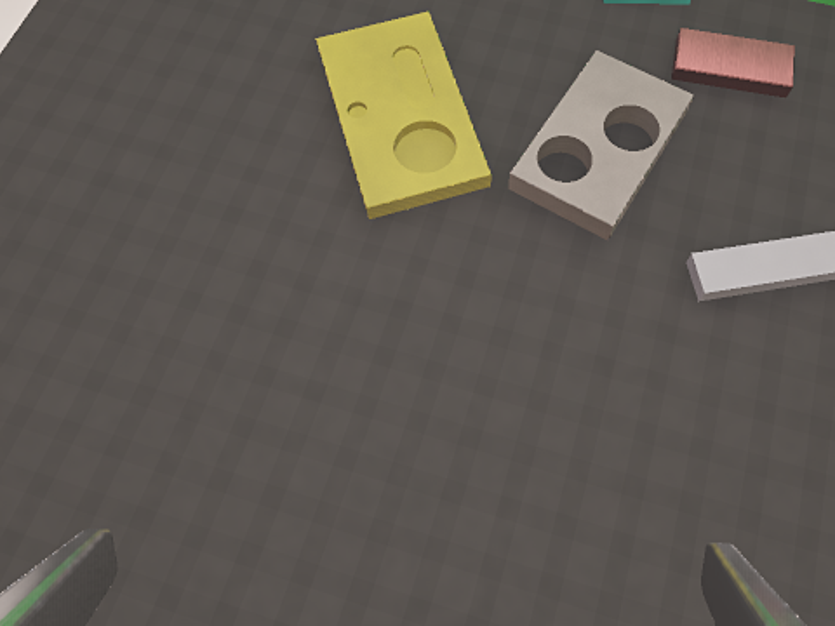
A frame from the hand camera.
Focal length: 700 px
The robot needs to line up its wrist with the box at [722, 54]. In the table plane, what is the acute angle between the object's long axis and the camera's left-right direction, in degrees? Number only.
14
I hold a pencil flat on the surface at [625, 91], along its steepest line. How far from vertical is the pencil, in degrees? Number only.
90
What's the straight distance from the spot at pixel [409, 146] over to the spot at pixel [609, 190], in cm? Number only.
13.2
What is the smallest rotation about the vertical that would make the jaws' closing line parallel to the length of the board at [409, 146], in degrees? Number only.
71
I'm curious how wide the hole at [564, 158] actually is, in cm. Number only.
3.5
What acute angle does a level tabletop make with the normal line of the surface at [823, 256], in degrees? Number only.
90
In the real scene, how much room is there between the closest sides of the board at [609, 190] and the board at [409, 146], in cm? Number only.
1.1
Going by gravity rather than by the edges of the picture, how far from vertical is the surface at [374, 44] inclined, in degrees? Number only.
90
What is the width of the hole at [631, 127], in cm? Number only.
3.6
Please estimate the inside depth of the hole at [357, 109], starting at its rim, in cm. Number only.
0.5
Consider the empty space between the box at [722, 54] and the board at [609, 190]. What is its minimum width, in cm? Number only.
1.9
